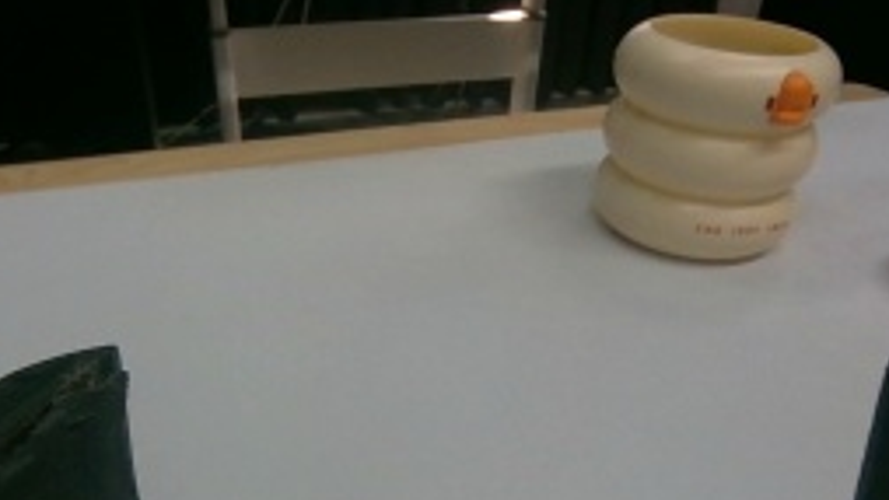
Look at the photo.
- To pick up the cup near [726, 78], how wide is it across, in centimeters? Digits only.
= 9.7
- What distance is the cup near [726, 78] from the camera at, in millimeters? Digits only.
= 328
